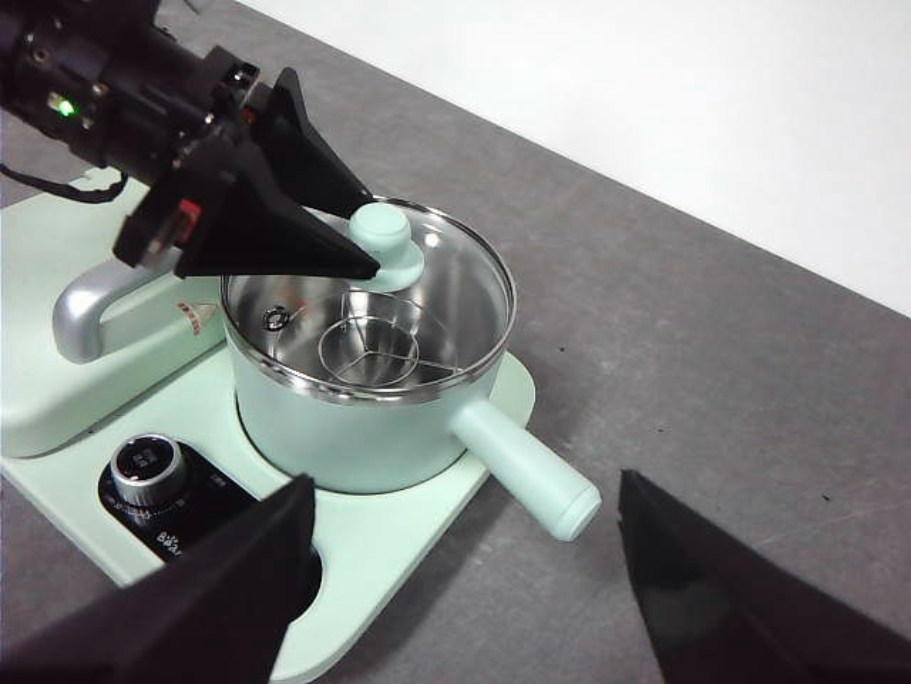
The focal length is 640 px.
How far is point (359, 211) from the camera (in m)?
0.318
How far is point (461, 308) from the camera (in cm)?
38.2
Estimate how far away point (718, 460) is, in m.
0.483
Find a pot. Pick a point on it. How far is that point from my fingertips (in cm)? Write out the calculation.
Where the fingertips would meet: pixel (472, 494), depth ≈ 12.3 cm
Pot: pixel (365, 398), depth ≈ 29.5 cm
Forward = object depth - fingertip depth = 29.5 - 12.3 = 17.2 cm
Right of the fingertips ≈ -4.8 cm
Down from the fingertips ≈ -0.3 cm
Distance = √(forward² + right² + down²) = √(17.2² + (-4.8)² + (-0.3)²) = 17.9 cm
